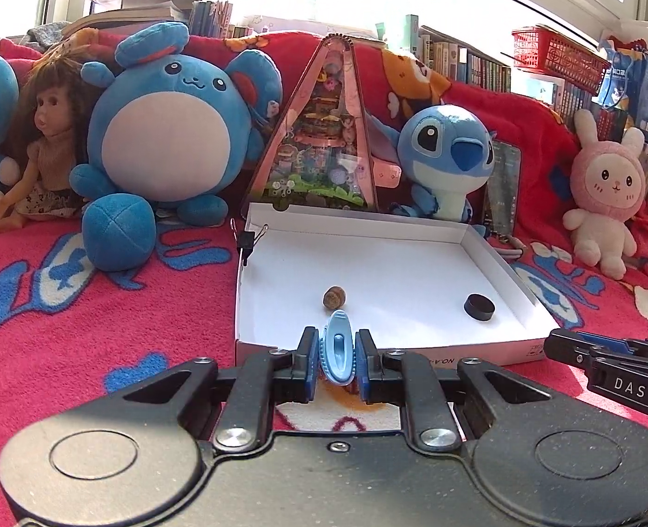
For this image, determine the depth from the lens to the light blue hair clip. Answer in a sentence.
Its depth is about 0.14 m.
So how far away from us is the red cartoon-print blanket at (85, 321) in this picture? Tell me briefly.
0.24 m or so.
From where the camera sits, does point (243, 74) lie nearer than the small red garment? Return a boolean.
The camera can't see the small red garment from here.
